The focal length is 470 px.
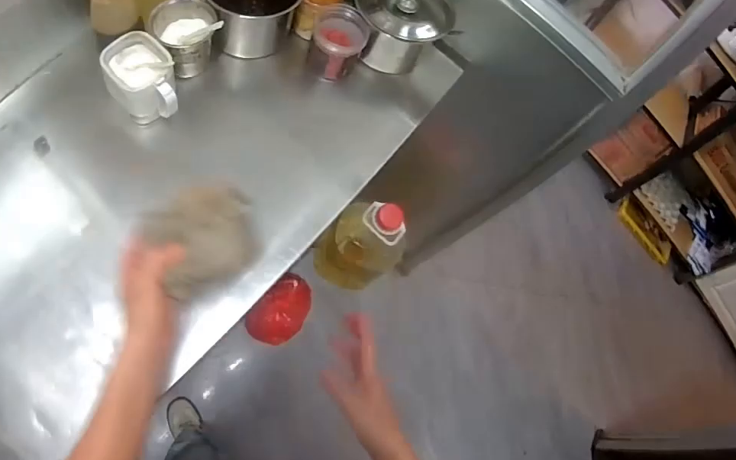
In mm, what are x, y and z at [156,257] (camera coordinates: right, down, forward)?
(-177, 25, 369)

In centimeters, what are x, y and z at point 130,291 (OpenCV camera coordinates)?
(-20.2, 5.7, 36.6)

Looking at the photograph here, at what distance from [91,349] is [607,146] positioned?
190.4cm

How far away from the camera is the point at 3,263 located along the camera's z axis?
0.476 m

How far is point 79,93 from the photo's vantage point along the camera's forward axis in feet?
1.942

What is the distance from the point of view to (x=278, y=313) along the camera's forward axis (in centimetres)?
130.9

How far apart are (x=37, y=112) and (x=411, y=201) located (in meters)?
1.086

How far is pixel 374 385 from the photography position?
46.8 centimetres

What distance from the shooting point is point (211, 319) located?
607 mm

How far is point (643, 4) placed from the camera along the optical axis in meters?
1.435

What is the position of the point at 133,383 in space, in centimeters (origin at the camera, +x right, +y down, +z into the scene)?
(-20.1, 14.3, 36.7)

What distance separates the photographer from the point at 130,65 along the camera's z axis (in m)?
0.562

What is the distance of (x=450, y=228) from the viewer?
1.557 m

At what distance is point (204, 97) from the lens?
2.279 ft
